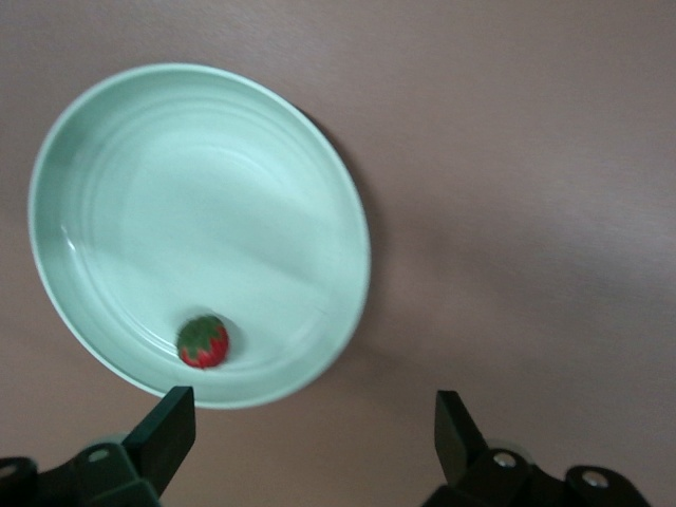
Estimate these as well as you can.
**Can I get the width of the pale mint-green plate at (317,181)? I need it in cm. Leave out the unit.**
19.8

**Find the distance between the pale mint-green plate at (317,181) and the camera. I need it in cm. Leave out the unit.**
22.4

